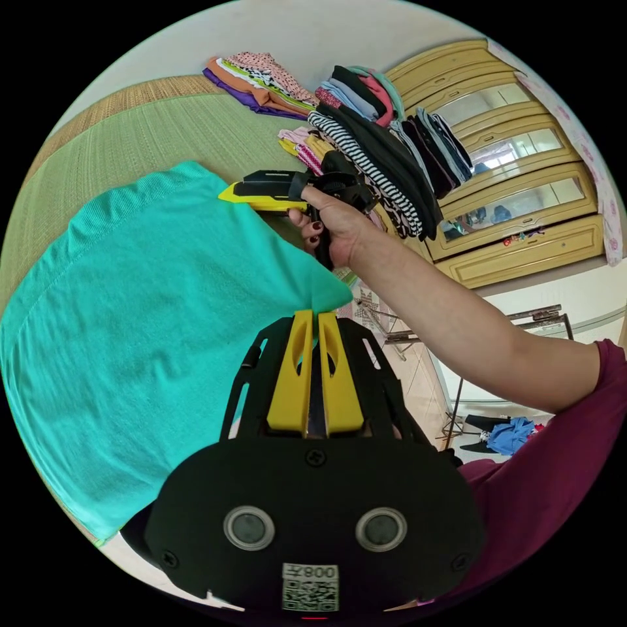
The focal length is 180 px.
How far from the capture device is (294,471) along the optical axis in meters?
0.043

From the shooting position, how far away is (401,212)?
481 mm

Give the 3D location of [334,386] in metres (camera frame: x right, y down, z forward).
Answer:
(0.008, 0.029, 0.076)

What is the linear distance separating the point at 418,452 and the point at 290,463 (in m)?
0.042

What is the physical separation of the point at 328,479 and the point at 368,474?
0.040 feet

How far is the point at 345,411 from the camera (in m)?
0.067

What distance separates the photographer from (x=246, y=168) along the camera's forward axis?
411mm

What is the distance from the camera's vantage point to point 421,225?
0.492 metres

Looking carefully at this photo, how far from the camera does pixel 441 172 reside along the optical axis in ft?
2.705

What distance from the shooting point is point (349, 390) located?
0.074 metres

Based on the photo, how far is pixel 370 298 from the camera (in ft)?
5.986

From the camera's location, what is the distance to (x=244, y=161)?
1.348 ft

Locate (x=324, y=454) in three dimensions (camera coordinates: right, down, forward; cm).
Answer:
(0.3, 4.2, 4.8)

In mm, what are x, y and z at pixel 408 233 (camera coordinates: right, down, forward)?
(303, -276, 518)
